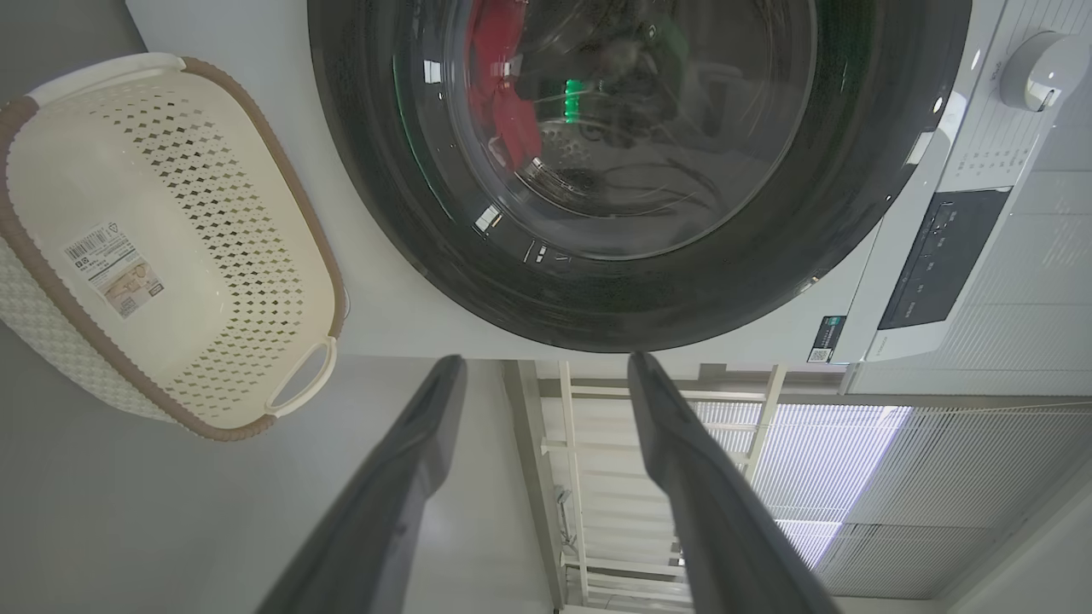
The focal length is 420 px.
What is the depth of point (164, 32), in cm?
36.3
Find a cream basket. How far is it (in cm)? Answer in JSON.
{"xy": [172, 295], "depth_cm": 43.0}
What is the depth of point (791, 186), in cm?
35.1
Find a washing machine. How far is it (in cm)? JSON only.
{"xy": [699, 180], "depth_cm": 41.0}
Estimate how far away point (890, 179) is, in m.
0.316
